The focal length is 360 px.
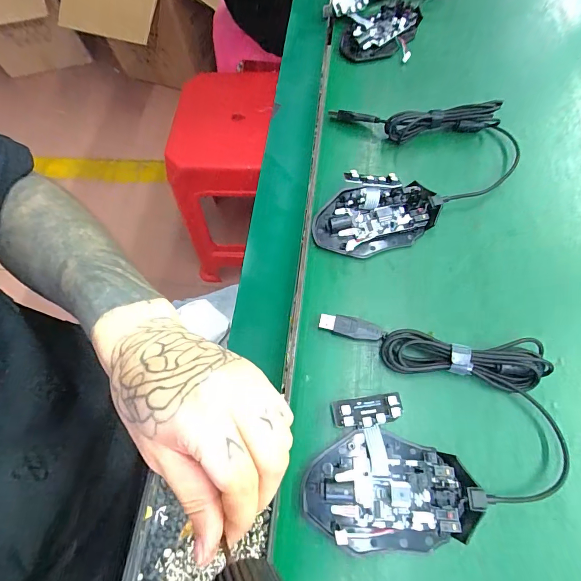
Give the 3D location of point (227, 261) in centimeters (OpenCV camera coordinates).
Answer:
(-18.3, -8.5, 103.9)

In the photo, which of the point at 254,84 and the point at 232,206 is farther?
the point at 232,206

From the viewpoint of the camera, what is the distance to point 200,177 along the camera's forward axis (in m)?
0.783

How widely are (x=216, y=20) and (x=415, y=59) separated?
92.8cm

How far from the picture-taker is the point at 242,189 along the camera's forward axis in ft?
2.642

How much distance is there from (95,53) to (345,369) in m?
2.082

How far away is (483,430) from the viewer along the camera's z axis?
266mm

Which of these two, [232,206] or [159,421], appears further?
[232,206]

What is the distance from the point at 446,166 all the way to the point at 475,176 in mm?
32

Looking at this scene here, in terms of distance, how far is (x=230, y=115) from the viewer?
0.838 meters

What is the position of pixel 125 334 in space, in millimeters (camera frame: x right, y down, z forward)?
(-98, 26, 210)

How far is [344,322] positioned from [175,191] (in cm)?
67.3

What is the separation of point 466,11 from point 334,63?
0.620ft

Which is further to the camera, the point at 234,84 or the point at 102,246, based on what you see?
the point at 234,84

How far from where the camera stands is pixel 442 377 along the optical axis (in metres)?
0.281

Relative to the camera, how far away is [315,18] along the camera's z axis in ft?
1.596

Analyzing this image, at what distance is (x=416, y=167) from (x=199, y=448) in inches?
13.74

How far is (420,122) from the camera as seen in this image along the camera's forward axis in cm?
37.4

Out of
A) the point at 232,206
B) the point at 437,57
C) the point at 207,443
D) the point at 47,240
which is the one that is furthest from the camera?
the point at 232,206

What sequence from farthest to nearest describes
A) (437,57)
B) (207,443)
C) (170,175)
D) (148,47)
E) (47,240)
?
(148,47) → (170,175) → (437,57) → (47,240) → (207,443)

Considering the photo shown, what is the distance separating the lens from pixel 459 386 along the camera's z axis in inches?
10.95

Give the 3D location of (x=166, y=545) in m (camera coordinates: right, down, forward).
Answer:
(-0.081, 0.167, 0.233)

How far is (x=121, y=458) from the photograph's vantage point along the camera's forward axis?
0.312m
